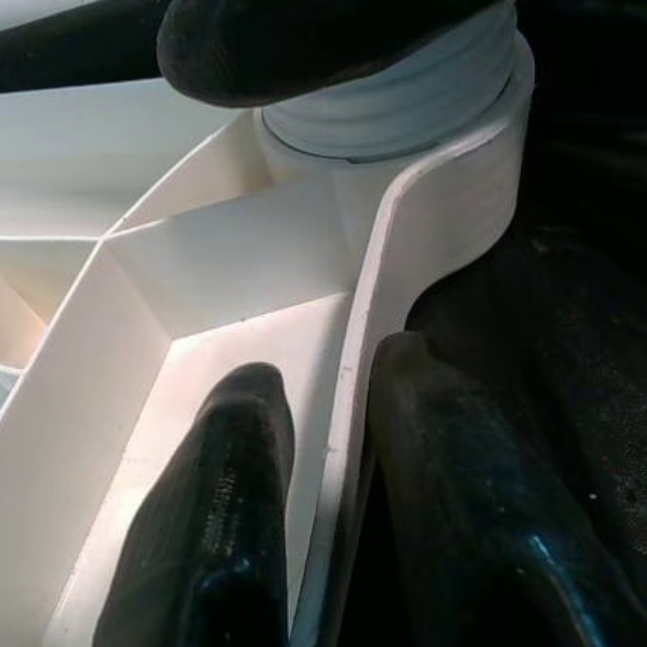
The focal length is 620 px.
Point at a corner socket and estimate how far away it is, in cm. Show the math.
Position in the image: (413, 104)
Endpoints: (295, 150), (519, 51)
Size in the image = √((519 − 295)² + (150 − 51)²) = 245 px
Actual size ≈ 4.7 cm
Distance = focal length × actual size / size in the image = 620 × 4.7 / 245 = 11.9 cm
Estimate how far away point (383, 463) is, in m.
0.078
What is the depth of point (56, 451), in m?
0.119
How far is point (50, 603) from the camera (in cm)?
11.5
